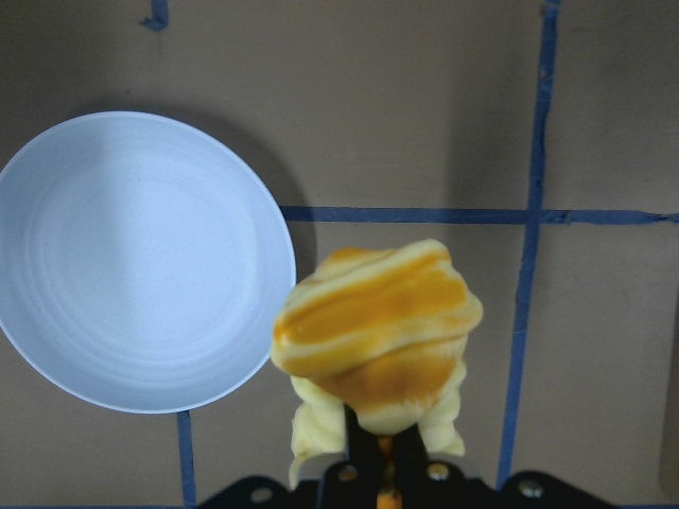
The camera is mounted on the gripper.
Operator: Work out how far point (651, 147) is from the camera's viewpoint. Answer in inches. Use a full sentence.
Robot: The estimated depth of point (651, 147) from the camera is 12.9 inches.
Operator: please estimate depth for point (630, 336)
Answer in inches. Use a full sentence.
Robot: Along the camera's viewing axis, point (630, 336) is 14.2 inches out.
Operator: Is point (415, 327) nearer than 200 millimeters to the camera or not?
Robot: Yes
